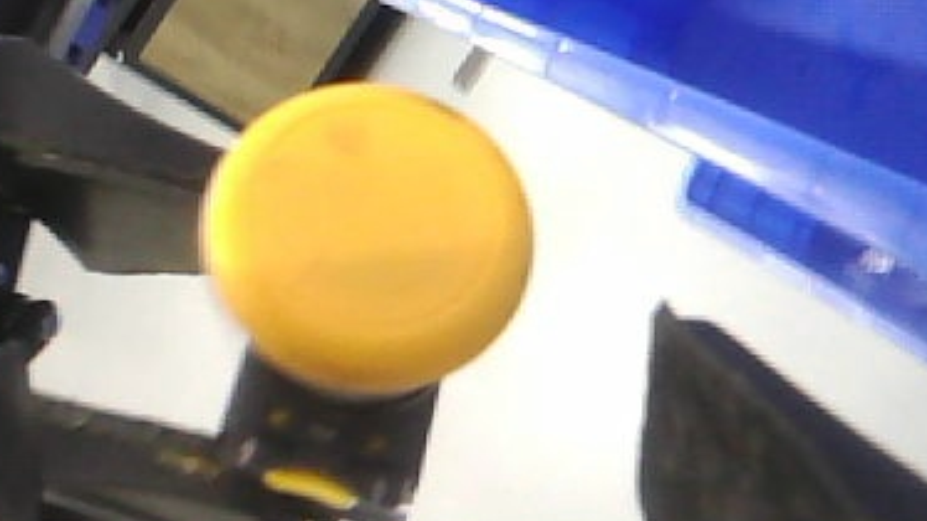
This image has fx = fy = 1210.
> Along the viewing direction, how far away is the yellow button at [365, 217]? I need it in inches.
Approx. 5.3 inches
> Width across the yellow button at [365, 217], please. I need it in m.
Approx. 0.035 meters
